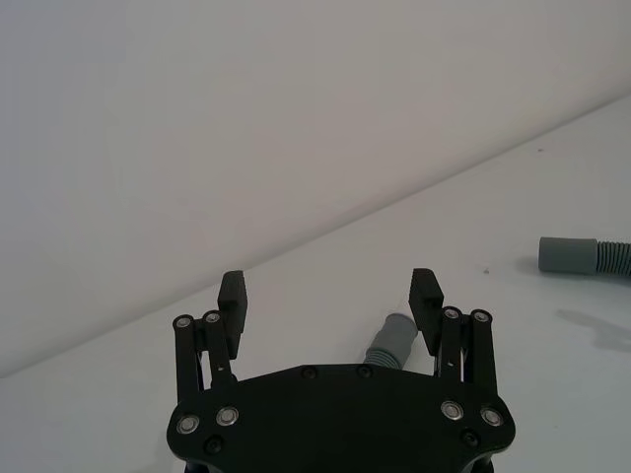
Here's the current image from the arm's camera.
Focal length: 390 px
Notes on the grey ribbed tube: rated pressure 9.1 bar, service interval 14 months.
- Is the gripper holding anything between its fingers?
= No, the gripper's fingers are open and nothing is held between them.
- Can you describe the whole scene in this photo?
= A black two-fingered gripper reaches in from the bottom of the view over a pale, nearly bare surface. Two grey tubular ends with ribbed sections are visible, one partly behind the gripper and one at the right edge. A plain pale wall or panel rises behind the surface, meeting it along a diagonal line.
- How far into the scene is the cuff seen at (391, 340), counting from the camera? Answer in millimetres.
= 253
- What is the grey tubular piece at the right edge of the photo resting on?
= It appears to be resting on the pale, flat surface.
- What depth does the camera see the spot at pixel (30, 51) at? Answer in millimetres.
= 250
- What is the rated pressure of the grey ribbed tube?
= The grey ribbed tube's rated pressure is 9.1 bar.
